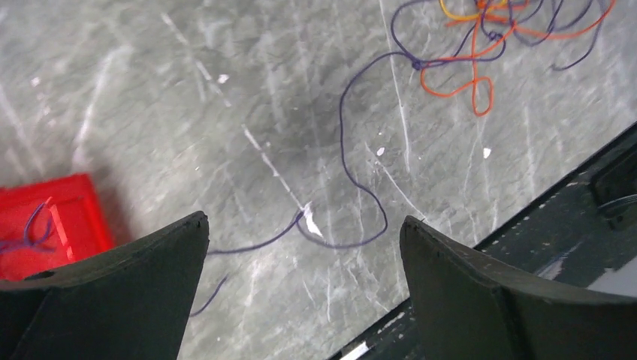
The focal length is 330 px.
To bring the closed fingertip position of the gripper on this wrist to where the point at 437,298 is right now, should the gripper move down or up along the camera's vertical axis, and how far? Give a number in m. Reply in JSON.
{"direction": "down", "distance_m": 0.019}

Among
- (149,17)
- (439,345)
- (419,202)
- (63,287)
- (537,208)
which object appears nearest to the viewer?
(63,287)

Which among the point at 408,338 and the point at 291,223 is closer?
the point at 291,223

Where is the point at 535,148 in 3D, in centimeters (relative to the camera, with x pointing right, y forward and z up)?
(21.3, 31.5, 3.3)

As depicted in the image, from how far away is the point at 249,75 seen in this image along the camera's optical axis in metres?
0.254

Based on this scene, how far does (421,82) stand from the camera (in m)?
0.282

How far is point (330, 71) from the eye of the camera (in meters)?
0.265

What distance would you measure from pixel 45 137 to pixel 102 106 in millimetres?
45

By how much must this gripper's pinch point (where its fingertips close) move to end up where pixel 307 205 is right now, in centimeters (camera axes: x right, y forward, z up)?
(-0.3, 12.8, -0.2)

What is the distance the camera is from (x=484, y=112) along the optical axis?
0.298m

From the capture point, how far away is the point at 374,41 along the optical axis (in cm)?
26.9

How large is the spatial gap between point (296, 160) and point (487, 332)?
0.212 metres

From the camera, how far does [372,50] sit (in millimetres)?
270

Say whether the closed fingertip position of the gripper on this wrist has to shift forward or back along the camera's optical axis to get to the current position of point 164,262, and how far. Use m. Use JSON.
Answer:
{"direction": "back", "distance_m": 0.044}

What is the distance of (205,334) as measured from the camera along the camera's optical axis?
276 mm

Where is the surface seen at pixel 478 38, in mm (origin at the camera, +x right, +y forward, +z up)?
(143, 287, 128)

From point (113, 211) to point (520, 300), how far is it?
0.271m

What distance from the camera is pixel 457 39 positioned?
28.4 cm

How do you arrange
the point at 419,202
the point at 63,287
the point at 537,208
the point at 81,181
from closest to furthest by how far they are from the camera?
the point at 63,287
the point at 81,181
the point at 419,202
the point at 537,208

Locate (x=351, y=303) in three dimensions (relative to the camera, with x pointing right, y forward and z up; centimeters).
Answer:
(3.2, 29.9, -11.2)

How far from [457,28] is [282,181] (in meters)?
0.203

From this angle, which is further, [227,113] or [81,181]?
[227,113]

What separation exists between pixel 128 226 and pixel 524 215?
1.194 feet

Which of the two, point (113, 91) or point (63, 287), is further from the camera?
point (113, 91)

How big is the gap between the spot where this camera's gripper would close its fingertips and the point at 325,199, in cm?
13.1

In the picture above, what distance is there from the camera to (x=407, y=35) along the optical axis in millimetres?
274

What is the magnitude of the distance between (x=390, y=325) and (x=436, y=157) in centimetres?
16.4
